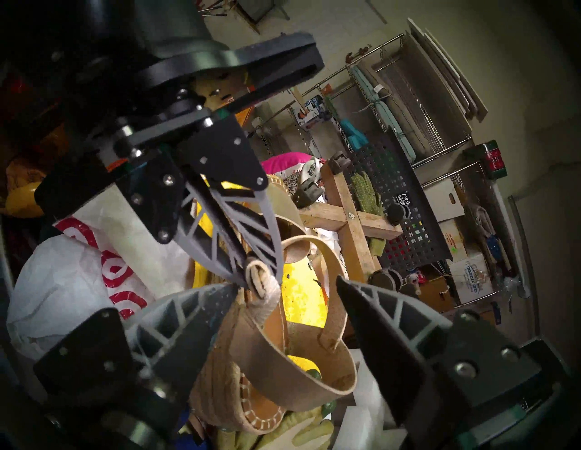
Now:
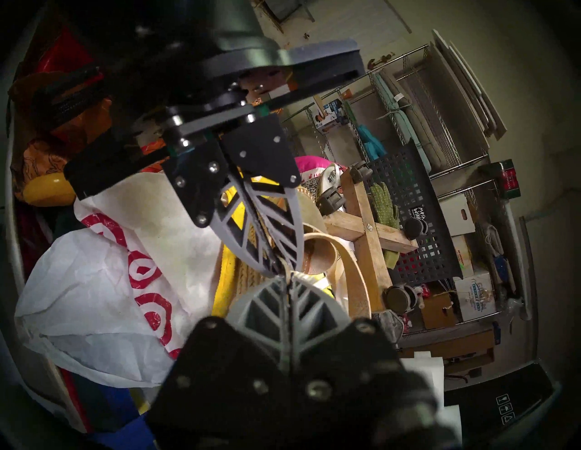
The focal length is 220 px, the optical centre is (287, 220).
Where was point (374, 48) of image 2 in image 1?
[352, 41]
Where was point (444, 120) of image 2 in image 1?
[424, 107]
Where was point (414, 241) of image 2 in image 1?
[398, 227]
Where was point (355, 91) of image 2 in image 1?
[335, 85]
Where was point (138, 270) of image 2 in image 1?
[111, 270]
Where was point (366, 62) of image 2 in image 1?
[342, 56]
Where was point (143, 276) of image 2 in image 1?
[116, 275]
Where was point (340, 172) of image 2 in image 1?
[320, 165]
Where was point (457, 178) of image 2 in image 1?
[442, 163]
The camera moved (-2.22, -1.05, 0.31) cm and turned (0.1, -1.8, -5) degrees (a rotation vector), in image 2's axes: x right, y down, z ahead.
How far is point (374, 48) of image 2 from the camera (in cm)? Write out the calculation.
Match in image 1: (352, 41)
Lens distortion: too large to triangulate
Estimated depth ≈ 233.0 cm
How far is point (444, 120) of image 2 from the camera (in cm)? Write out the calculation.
Match in image 1: (424, 107)
Lens distortion: too large to triangulate
Estimated depth ≈ 187.4 cm
